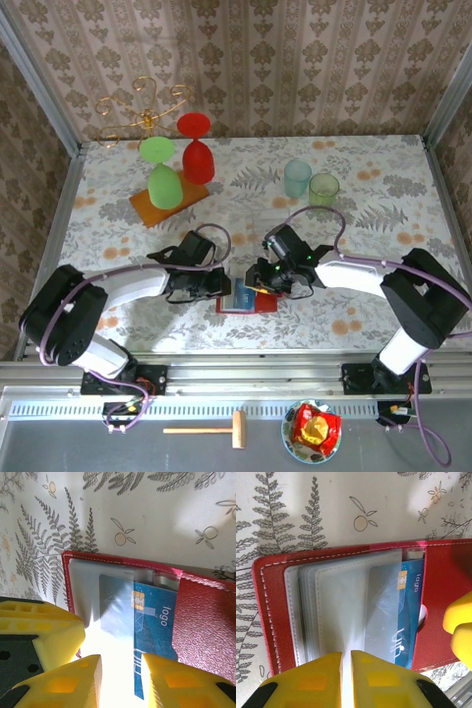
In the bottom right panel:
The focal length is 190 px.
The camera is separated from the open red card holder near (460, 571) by 14.1 cm.
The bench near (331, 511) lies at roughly 8.7 cm from the camera.
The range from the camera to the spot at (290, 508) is 7.6 cm.
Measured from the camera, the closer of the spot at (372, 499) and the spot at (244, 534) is the spot at (244, 534).
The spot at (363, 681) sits 6.4 cm from the camera.
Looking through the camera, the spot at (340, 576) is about 8.4 cm away.
